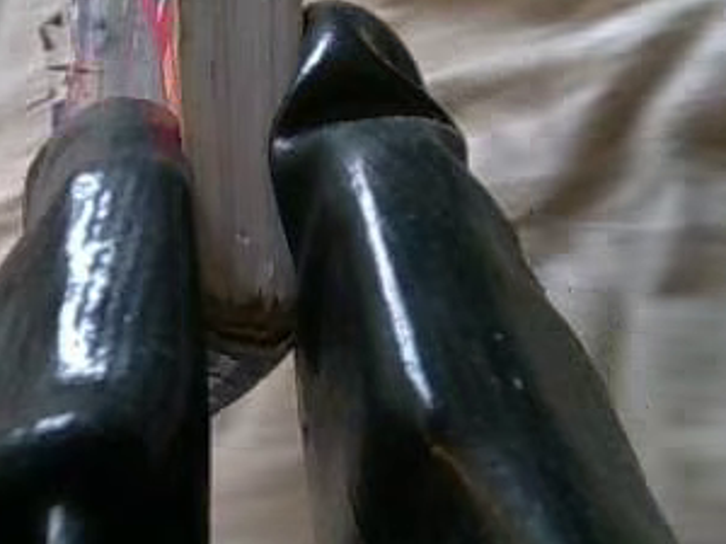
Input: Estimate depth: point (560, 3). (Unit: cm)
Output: 36.3 centimetres, roughly.
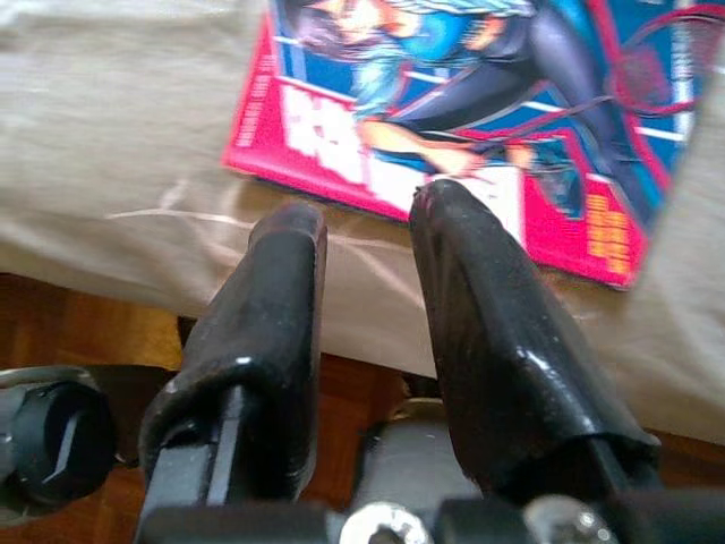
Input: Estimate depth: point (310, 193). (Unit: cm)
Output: 22.8 centimetres, roughly.
